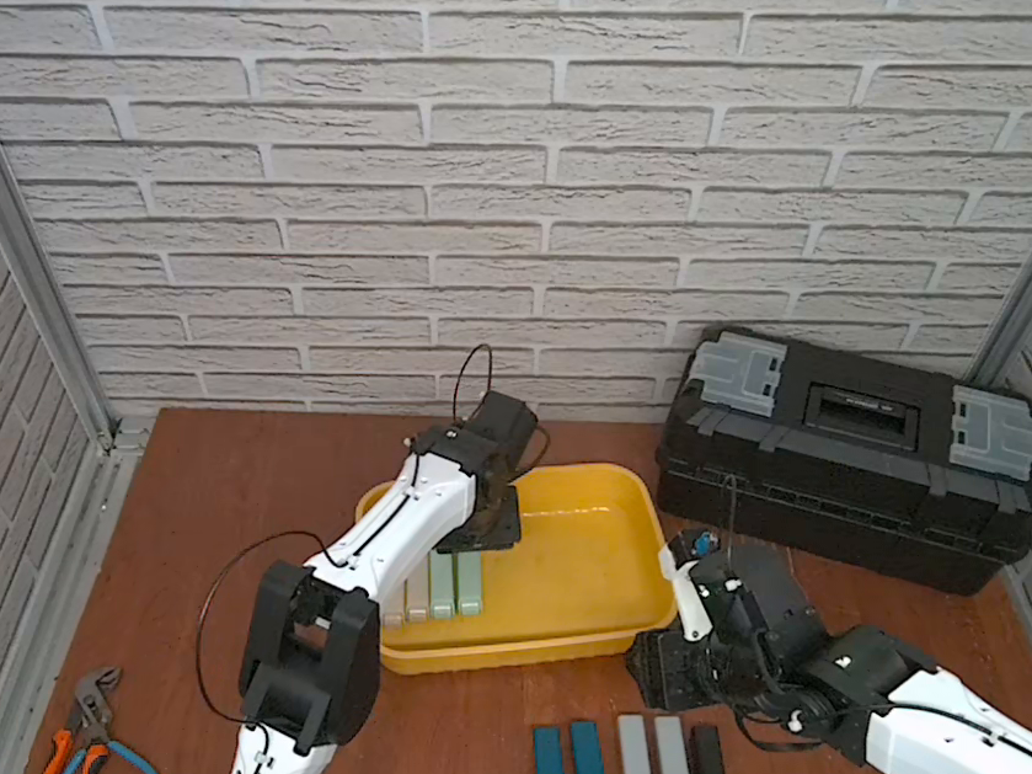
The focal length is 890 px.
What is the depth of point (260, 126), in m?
0.947
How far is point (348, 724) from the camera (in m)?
0.665
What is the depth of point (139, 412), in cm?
124.5
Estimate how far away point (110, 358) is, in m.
1.179
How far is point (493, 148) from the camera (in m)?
0.964
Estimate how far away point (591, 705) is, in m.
0.969
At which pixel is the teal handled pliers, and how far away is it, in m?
(89, 736), 0.927 m
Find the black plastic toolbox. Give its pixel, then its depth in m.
(914, 475), 0.962 m
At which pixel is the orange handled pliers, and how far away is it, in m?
(91, 772), 0.907 m
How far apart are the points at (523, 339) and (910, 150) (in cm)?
48.5
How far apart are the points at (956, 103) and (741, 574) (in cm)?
63.9
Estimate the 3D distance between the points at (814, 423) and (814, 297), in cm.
21.4
